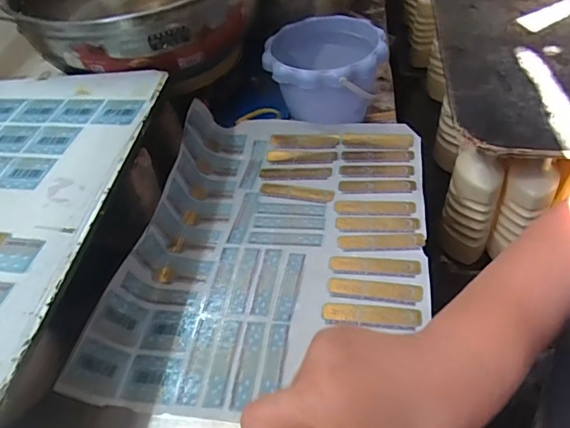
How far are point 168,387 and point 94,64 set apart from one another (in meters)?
0.37

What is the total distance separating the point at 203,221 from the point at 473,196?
1.284 ft

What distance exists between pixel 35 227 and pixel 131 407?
17.6 centimetres

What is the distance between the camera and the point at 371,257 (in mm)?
503

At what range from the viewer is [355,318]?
0.46 metres

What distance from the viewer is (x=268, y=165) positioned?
62.4 cm

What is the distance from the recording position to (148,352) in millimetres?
458

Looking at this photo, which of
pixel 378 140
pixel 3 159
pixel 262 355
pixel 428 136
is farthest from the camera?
pixel 428 136

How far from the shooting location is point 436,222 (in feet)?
2.59

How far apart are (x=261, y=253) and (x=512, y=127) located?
357 millimetres

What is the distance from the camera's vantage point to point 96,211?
16.36 inches

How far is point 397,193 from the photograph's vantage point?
1.836 ft

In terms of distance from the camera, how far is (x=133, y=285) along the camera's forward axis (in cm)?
49.2

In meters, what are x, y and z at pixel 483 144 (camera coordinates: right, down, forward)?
(0.245, -0.086, 0.571)

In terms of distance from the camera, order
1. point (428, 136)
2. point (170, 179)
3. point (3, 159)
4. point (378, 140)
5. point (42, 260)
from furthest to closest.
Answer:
point (428, 136) > point (378, 140) > point (170, 179) > point (3, 159) > point (42, 260)

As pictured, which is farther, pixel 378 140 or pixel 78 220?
pixel 378 140

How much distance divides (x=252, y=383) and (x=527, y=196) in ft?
1.52

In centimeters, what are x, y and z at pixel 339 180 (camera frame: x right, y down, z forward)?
(6.9, -4.2, 58.7)

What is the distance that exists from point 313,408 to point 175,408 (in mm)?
240

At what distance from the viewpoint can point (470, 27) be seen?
30.54 inches

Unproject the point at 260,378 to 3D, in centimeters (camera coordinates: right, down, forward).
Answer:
(-2.2, 14.7, 42.6)

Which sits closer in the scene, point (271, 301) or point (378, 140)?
point (271, 301)

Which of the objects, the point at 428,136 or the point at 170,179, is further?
the point at 428,136
